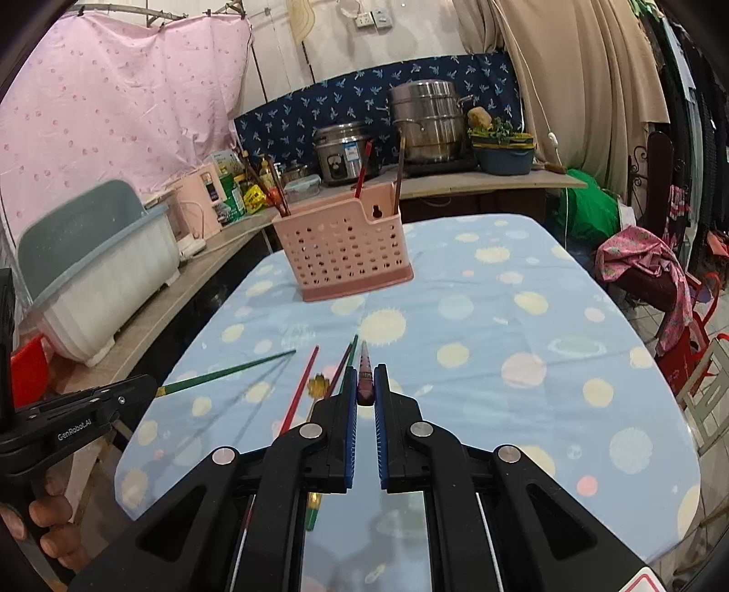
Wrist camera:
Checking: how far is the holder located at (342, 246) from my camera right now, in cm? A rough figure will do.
41 cm.
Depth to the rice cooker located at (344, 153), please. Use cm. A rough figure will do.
100 cm.
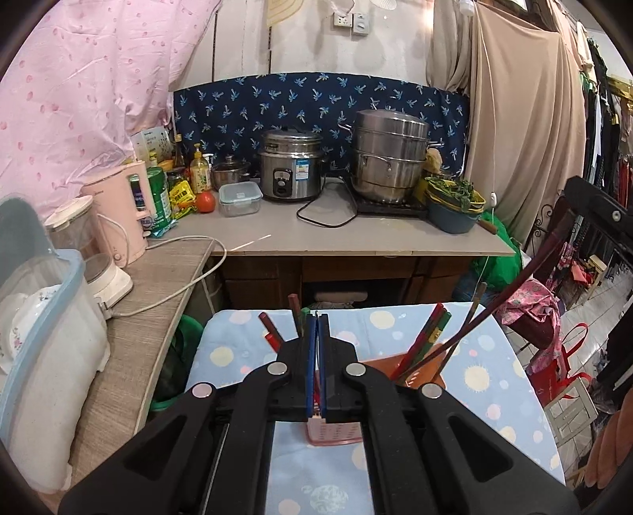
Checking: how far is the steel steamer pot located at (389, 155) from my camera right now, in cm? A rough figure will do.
73 cm.
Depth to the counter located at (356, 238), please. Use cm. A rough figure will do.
72 cm.
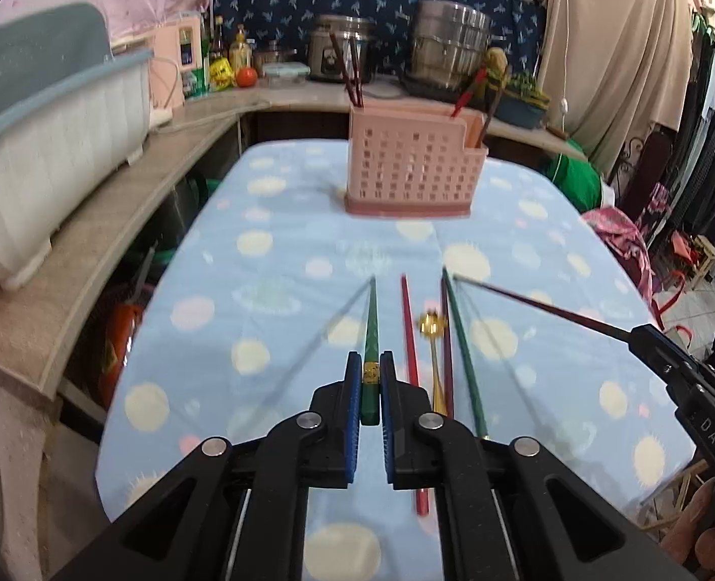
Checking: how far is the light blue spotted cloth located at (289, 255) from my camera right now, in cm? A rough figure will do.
35 cm.
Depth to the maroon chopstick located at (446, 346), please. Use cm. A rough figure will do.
28 cm.
